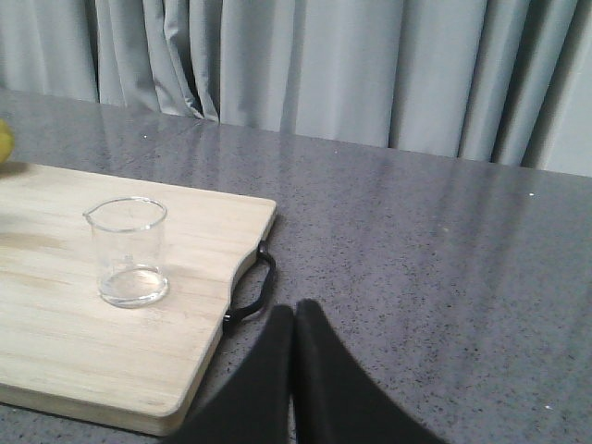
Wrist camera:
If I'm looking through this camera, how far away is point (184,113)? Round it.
Point (184,113) has a depth from the camera of 0.80 m.
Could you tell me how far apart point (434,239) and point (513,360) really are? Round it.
The distance from point (434,239) to point (513,360) is 0.17 m.
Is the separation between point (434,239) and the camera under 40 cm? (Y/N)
N.
